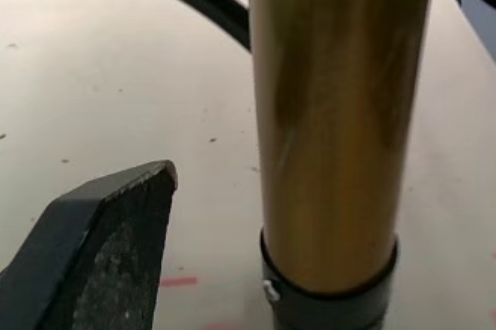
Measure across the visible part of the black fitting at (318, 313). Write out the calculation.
True size ~ 2.4 cm
Endpoints: (273, 311), (383, 317)
Size in pixels = sqrt((383 - 273)**2 + (317 - 311)**2) = 110 px
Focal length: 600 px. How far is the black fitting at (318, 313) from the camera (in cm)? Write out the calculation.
Depth = focal length * true size / size in pixels = 600 * 2.4 / 110 = 13.1 cm
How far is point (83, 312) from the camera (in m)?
0.066
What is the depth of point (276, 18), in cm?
8.6
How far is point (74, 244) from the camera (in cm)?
6.7
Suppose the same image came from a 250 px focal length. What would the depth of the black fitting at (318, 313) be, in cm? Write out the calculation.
Depth = focal length * true size / size in pixels = 250 * 2.4 / 110 = 5.5 cm
